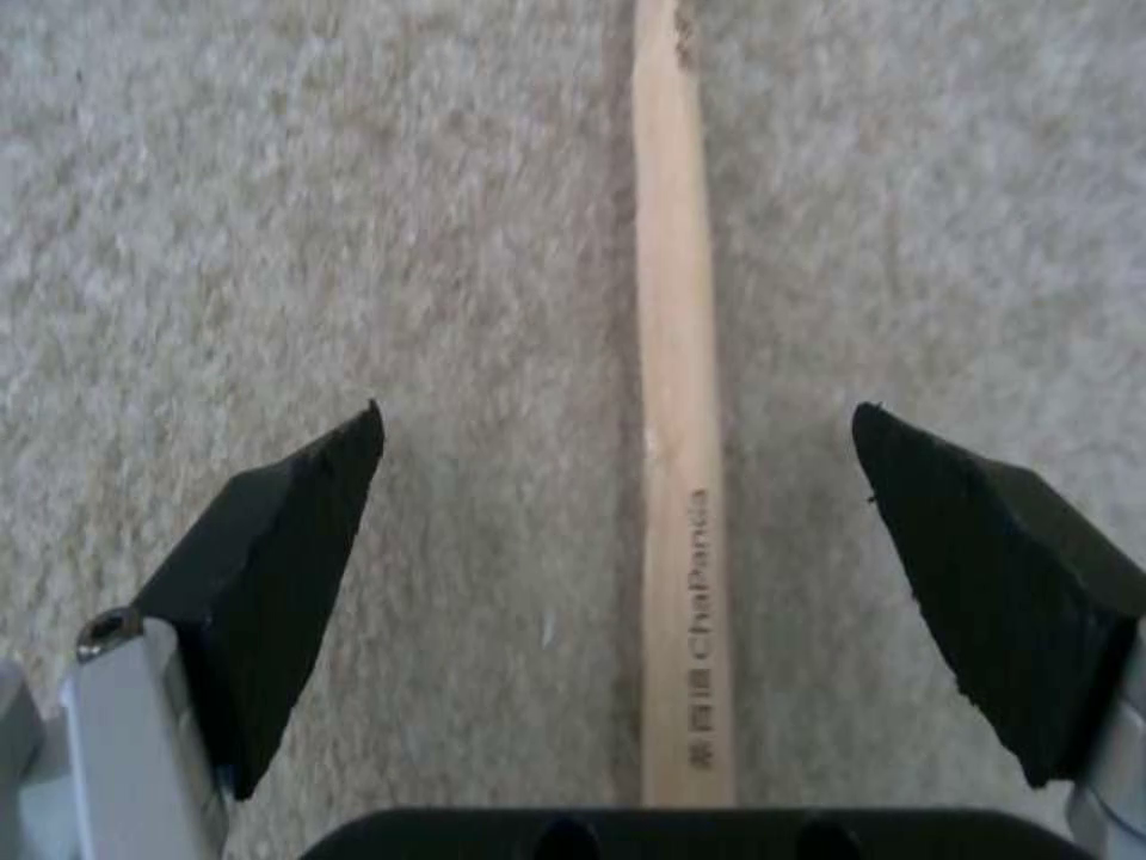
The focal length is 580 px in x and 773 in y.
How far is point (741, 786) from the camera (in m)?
0.11
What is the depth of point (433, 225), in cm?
13.9
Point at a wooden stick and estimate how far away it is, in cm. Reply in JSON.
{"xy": [687, 726], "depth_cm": 10.1}
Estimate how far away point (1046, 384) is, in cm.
12.7
